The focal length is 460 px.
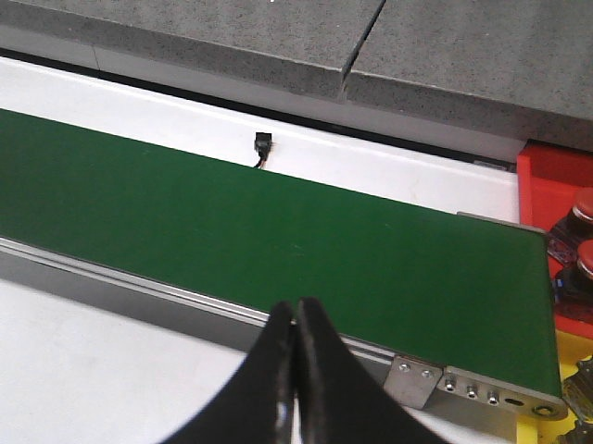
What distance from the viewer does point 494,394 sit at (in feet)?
1.001

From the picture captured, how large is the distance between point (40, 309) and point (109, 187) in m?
0.122

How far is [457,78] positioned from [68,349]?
477mm

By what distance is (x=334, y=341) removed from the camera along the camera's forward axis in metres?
0.090

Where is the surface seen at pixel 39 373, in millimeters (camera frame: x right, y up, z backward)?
(-202, -129, -366)

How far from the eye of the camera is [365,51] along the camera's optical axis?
554 millimetres

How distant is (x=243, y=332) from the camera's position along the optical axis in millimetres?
358

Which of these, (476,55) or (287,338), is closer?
(287,338)

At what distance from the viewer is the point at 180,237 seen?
0.378 metres

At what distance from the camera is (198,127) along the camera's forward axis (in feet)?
1.956

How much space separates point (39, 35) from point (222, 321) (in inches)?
21.26

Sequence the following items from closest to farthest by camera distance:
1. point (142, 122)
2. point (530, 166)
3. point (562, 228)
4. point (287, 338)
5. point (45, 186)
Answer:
point (287, 338) < point (45, 186) < point (562, 228) < point (530, 166) < point (142, 122)

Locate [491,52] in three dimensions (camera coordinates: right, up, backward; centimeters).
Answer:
(24.4, 19.7, -56.9)

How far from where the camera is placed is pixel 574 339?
1.223 feet

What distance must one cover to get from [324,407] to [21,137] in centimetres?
49.0

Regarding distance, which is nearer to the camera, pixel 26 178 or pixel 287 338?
pixel 287 338

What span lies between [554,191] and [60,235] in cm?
51.9

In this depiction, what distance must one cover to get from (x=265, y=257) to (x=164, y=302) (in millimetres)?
86

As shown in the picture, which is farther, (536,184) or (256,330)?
(536,184)

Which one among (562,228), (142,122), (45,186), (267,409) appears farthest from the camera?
(142,122)

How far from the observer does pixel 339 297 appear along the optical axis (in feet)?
1.129

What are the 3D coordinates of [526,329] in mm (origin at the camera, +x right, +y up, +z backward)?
(168, -85, -332)

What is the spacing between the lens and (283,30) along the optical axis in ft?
1.909
